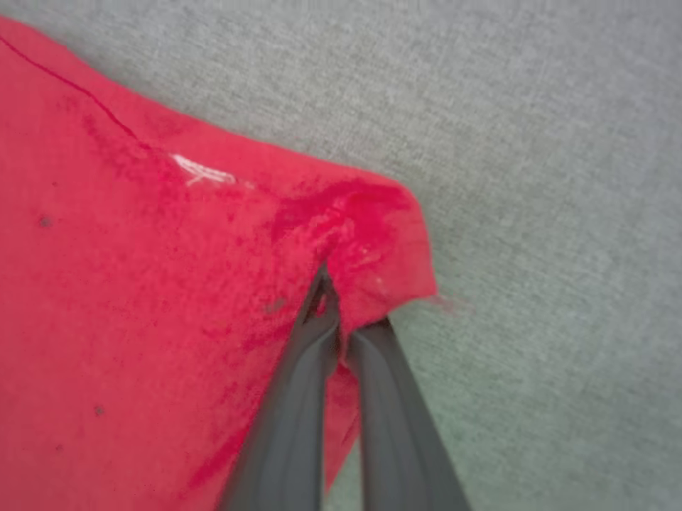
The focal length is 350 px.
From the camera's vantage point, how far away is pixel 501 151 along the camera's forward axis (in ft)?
0.355

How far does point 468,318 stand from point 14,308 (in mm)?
142

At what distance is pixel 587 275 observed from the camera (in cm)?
10.9

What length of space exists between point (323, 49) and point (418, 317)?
89 millimetres

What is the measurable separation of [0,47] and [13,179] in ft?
0.142

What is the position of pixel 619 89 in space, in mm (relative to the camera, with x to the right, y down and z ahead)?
(90, -54, 110)

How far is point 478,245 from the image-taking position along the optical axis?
0.108m

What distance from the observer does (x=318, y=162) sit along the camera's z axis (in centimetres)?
10.4

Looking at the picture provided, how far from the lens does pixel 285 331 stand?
0.105 metres

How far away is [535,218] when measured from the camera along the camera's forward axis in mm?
108

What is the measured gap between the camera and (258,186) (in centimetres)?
10.2

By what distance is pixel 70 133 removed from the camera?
0.103m

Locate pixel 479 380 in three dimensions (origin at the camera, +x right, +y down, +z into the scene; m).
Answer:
(0.043, 0.039, 0.108)

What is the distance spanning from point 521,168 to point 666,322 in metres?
0.069

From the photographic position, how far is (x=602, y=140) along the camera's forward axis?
0.109 m

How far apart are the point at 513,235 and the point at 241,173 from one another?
0.085 meters

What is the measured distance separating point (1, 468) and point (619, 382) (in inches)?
7.95

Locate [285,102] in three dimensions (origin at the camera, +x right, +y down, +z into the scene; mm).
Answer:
(-17, -47, 107)
